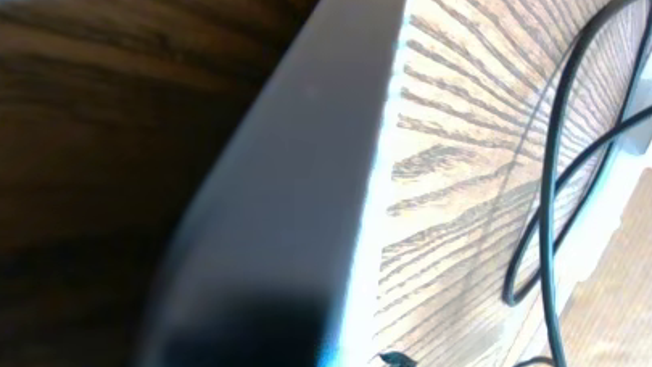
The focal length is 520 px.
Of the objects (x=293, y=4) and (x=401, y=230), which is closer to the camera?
(x=293, y=4)

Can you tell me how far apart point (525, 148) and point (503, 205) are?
0.93 inches

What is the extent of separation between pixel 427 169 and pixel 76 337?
0.296ft

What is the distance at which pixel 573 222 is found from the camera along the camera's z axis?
0.402 m

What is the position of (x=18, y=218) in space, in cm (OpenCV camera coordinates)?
(-3.0, 0.3, 5.0)

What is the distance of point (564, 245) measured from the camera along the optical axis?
40.8 centimetres

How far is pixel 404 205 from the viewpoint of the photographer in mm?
127

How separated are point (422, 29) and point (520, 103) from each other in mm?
85

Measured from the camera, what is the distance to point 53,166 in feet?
0.168

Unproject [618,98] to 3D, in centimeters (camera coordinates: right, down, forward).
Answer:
(19.0, -5.4, 34.5)

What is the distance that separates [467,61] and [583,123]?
0.190 m

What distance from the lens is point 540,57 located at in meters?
0.167

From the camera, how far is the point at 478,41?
0.407 feet

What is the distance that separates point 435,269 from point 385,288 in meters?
0.037

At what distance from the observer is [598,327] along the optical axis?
2.623 feet

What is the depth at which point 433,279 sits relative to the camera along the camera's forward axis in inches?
6.79

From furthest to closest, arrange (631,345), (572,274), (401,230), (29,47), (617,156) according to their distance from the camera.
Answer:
(631,345)
(572,274)
(617,156)
(401,230)
(29,47)

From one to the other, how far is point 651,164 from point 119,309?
41.0 cm

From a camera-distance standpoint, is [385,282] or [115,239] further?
[385,282]

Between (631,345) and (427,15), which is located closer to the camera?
(427,15)

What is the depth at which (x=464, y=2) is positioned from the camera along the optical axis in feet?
0.363

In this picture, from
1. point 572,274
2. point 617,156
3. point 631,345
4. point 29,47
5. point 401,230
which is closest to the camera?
point 29,47

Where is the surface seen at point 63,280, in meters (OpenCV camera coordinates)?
(-0.029, 0.011, 0.057)
